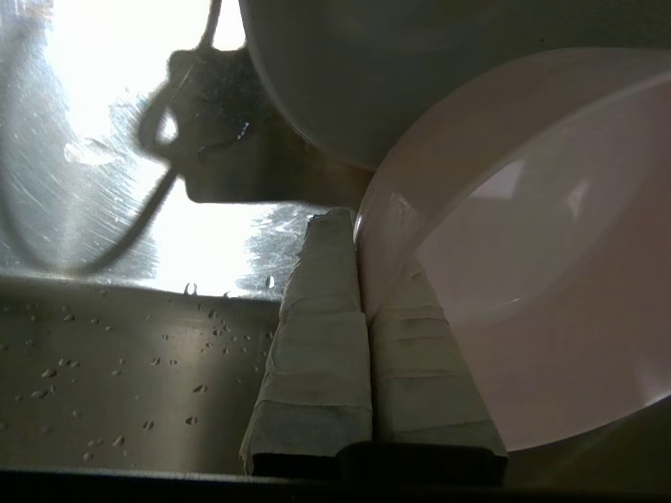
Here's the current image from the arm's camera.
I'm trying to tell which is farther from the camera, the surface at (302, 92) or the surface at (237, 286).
the surface at (237, 286)
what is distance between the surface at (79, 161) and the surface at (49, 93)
approx. 2.3 centimetres
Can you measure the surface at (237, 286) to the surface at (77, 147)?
approx. 7.9 centimetres
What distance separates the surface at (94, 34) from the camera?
approx. 12.9 centimetres
